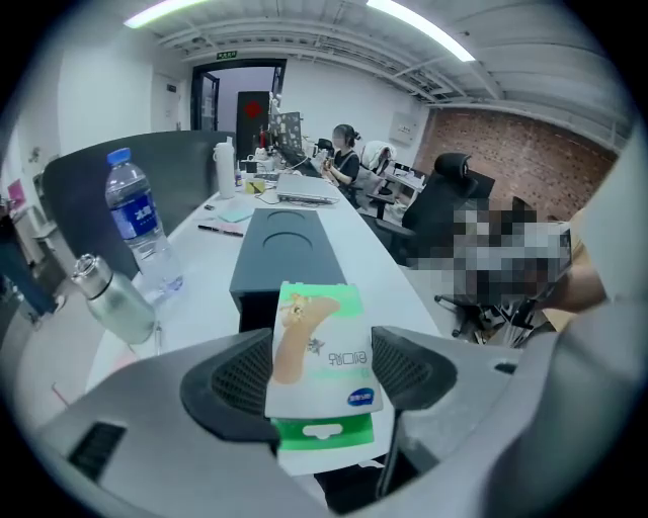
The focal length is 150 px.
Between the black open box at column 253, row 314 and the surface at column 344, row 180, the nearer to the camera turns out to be the black open box at column 253, row 314.
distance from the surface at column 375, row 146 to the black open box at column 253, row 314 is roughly 79.6 inches
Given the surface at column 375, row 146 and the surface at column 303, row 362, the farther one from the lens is the surface at column 375, row 146.
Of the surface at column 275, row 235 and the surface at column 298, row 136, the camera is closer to the surface at column 275, row 235.
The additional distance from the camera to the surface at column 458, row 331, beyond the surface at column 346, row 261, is 26.7 inches.
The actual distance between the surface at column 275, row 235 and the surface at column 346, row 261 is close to 6.7 inches.
